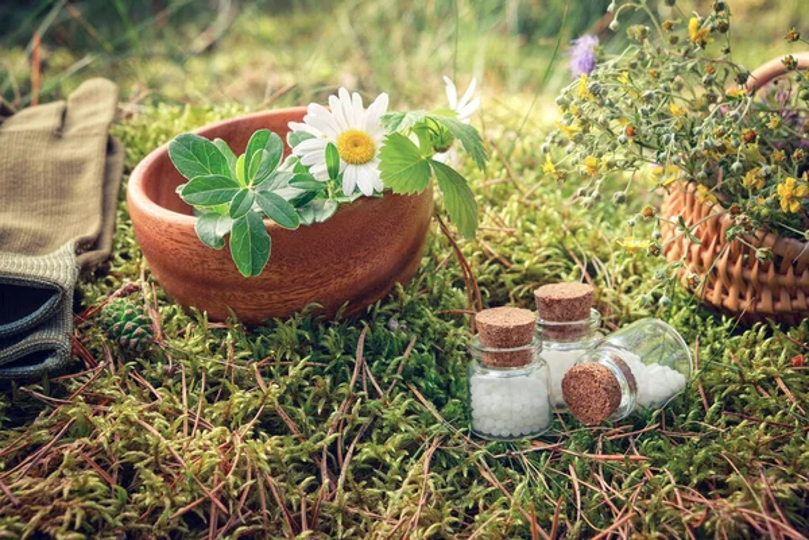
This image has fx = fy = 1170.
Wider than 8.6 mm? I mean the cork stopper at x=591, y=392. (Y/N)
Y.
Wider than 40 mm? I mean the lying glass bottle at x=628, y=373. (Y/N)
N.
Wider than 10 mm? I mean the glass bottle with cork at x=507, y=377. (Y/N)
Y.
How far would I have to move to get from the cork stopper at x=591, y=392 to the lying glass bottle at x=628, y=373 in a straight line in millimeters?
15 mm.
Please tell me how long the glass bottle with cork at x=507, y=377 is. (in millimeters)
43 mm.
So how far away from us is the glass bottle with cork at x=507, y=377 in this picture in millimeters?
382 mm.
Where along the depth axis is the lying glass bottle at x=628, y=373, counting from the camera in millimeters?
380 mm.
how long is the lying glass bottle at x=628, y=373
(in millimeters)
44 mm.
